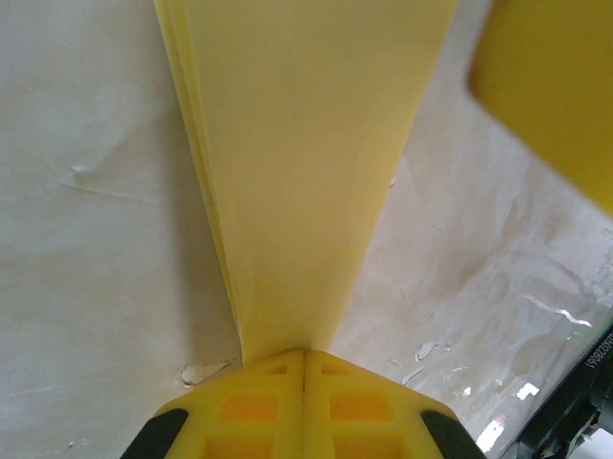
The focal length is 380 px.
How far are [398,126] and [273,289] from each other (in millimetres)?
46

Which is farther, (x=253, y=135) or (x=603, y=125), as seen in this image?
(x=253, y=135)

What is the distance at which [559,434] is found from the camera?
0.866 feet

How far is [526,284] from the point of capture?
0.528 feet

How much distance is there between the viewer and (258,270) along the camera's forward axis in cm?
7.7

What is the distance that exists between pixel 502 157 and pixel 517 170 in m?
0.013

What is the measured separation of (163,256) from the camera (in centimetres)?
6.5

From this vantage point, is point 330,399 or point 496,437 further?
point 496,437

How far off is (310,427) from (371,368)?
0.194ft

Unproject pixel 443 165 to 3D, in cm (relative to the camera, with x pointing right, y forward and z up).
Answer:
(3.8, 10.0, 1.8)

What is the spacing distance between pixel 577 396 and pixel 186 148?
317 mm

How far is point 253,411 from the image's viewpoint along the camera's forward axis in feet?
0.240

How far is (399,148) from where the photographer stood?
8.9cm

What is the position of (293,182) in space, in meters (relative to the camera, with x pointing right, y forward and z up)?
(-0.001, 0.075, 0.010)

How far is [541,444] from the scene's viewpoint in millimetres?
248

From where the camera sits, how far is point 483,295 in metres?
0.140

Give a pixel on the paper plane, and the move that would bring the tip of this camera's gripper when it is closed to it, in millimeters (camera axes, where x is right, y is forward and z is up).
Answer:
(306, 172), offset (1, -18, 46)

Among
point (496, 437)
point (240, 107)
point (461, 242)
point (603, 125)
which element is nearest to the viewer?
point (603, 125)
